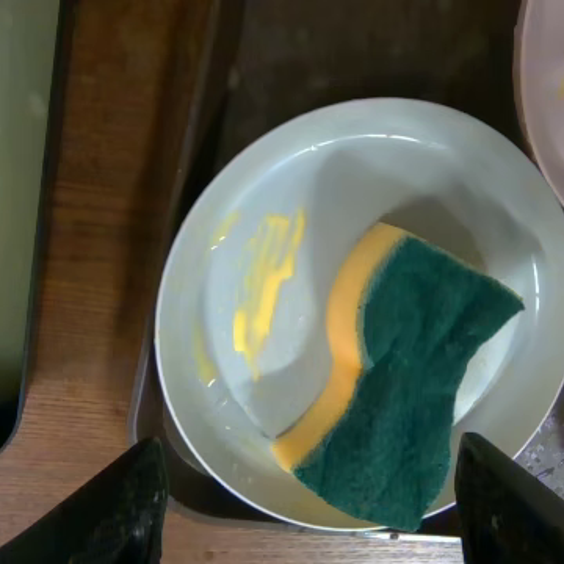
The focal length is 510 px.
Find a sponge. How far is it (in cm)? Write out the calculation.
Location: (415, 310)
Edges: (333, 505), (446, 254)
Apparent size = sqrt((446 - 333)^2 + (505 - 254)^2) = 275 px
True size ≈ 11.1 cm
Depth = focal length * true size / apparent size = 510 * 11.1 / 275 = 20.6 cm
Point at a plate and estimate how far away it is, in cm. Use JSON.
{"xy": [398, 162], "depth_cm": 22.3}
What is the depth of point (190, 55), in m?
0.199
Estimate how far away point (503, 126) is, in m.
0.231
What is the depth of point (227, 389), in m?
0.225
